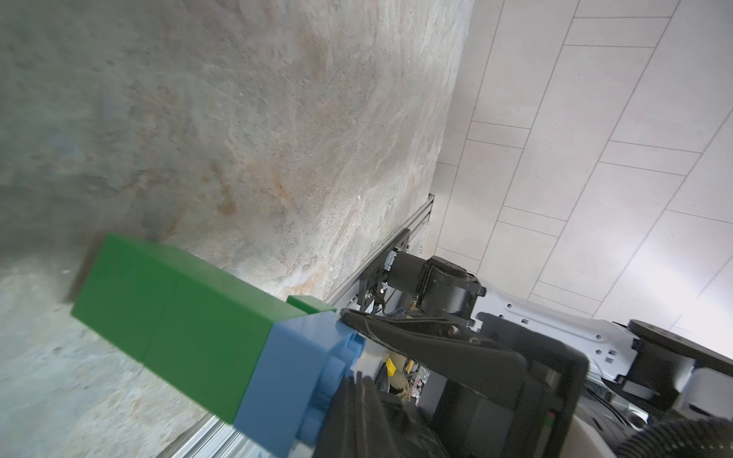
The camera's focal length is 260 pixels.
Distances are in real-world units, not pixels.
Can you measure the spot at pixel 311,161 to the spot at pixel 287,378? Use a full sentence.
In the real scene, the spot at pixel 311,161 and the spot at pixel 287,378 are separated by 13 cm, point to point.
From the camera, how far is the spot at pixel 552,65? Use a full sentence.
Along the camera's viewing axis, the spot at pixel 552,65 is 51 cm out.
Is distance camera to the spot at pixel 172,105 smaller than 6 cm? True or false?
False
